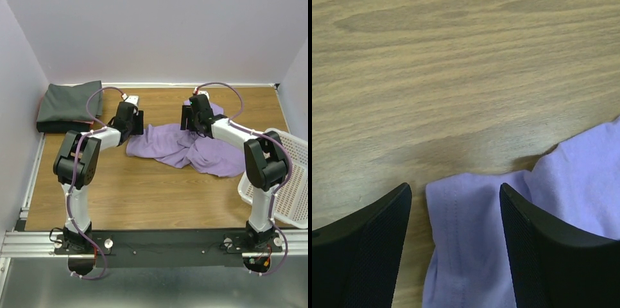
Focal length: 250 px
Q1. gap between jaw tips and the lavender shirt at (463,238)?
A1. 36 mm.

